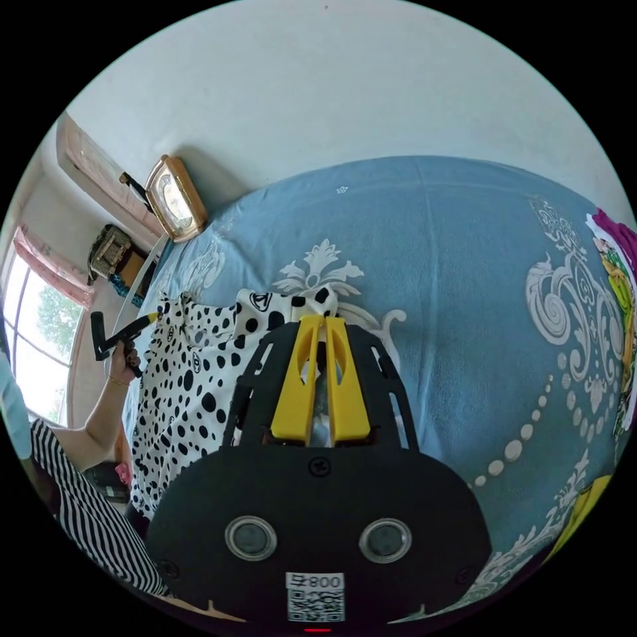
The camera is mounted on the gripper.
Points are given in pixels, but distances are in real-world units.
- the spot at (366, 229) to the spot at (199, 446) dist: 49.0 cm
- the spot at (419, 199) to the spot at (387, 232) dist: 10.0 cm
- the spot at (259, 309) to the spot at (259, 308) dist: 0.2 cm
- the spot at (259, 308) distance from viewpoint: 27.2 cm
